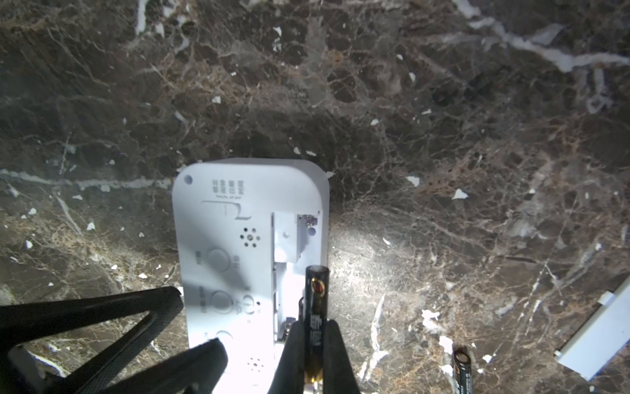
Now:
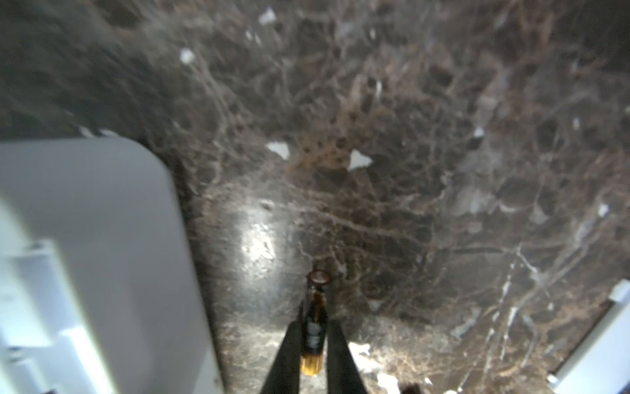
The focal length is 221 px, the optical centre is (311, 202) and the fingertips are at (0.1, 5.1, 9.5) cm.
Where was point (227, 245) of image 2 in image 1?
[363, 232]
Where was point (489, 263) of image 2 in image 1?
[527, 269]
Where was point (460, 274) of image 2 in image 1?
[507, 273]
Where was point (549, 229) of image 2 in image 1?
[565, 253]
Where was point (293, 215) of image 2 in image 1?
[411, 220]
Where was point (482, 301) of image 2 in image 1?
[519, 293]
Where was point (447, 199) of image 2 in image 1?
[507, 225]
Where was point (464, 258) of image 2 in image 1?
[512, 263]
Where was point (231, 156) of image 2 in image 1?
[383, 179]
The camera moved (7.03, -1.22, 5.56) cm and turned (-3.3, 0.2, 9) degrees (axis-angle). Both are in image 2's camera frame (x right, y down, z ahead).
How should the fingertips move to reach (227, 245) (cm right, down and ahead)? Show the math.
Same point in image 1: (363, 232)
Lens distortion: small
Without the rotation = (363, 232) rotated by (3.3, -0.2, -9) degrees = (365, 211)
Disparity in x = 365 − 227 = 138 px
Pixels from centre = 365 − 311 = 54 px
Depth = (focal length × move right − pixels from centre × move ahead) ÷ disparity = (221 × 7.03 − 54 × 5.56) ÷ 138 = (1553.63 − 300.24) ÷ 138 = 1253.39 ÷ 138 = 9.1 cm
Right of the camera ≈ -3.5 cm
Down from the camera ≈ 1.6 cm
From the fingertips = (right, down, depth) − fingertips = (-3.5, 1.6, 9.1) − (0.1, 5.1, 9.5) = (-3.6, -3.5, -0.4) cm
Between the fingers? no
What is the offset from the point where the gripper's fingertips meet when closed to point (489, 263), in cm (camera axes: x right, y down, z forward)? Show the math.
Same point in image 1: (527, 269)
Lens distortion: small
Without the rotation = (527, 269) rotated by (3.3, -0.2, -9) degrees = (530, 221)
Disparity in y = 221 − 263 = -42 px
Pixels from centre = 221 − 202 = 19 px
Depth = (focal length × move down − pixels from centre × move ahead) ÷ disparity = (221 × (-1.22) − 19 × 5.56) ÷ (-42) = (-269.62 − 105.64) ÷ (-42) = -375.26 ÷ (-42) = 8.9 cm
Right of the camera ≈ 7.2 cm
Down from the camera ≈ 2.3 cm
From the fingertips = (right, down, depth) − fingertips = (7.2, 2.3, 8.9) − (0.1, 5.1, 9.5) = (7.1, -2.8, -0.6) cm
Between the fingers? no
